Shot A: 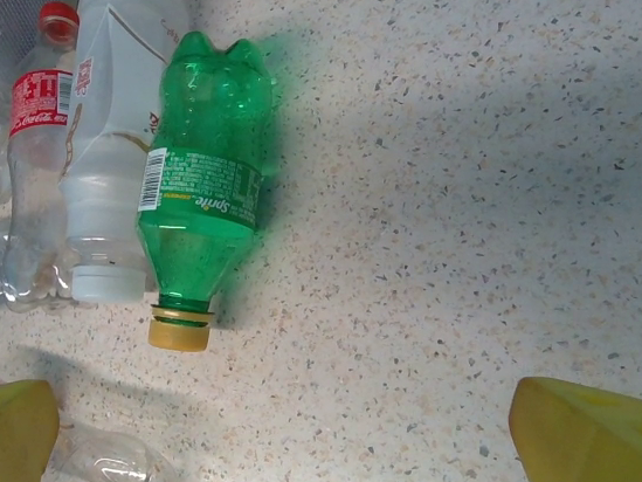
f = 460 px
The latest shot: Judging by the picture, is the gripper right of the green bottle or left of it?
Right.

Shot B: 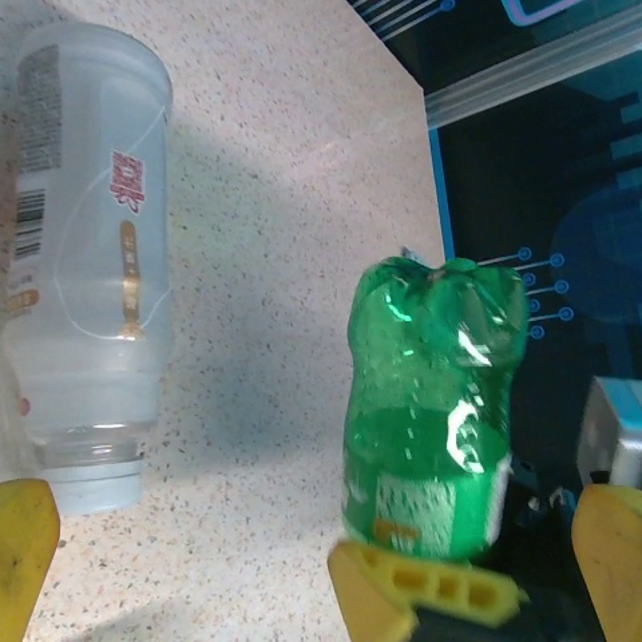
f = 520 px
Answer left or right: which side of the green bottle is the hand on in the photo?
Left.

